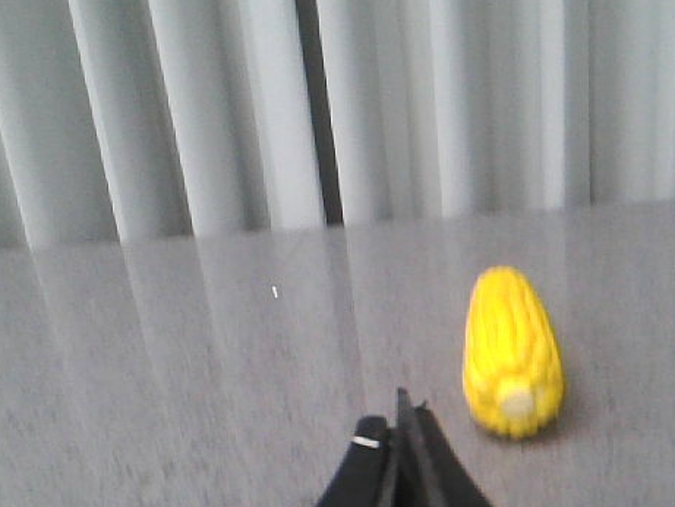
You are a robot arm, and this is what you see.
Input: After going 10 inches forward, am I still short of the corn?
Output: No.
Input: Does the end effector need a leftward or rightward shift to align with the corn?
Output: Right.
